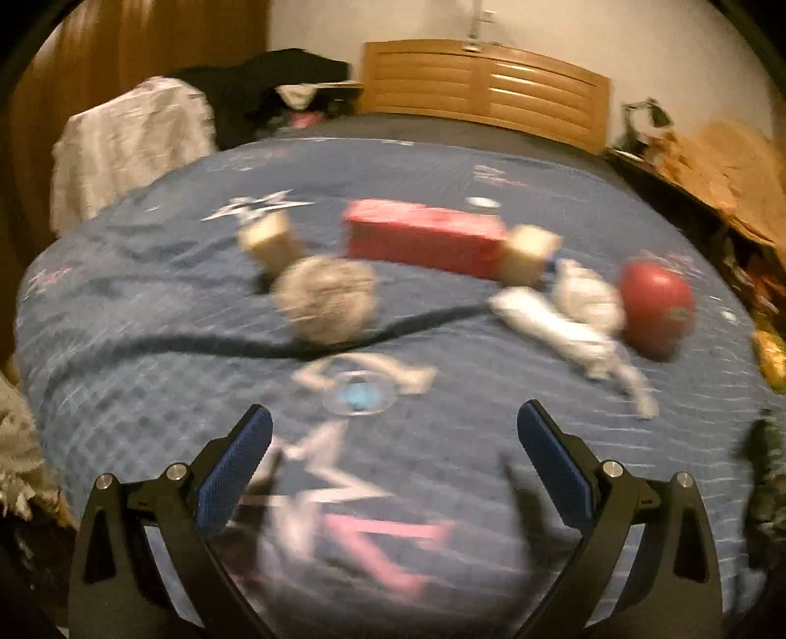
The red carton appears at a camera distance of 230 millimeters.
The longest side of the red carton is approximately 126 millimeters.
